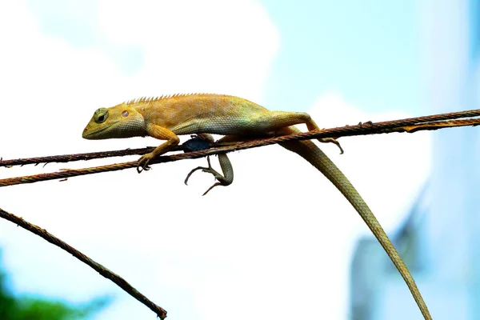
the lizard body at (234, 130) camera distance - 34.1 cm
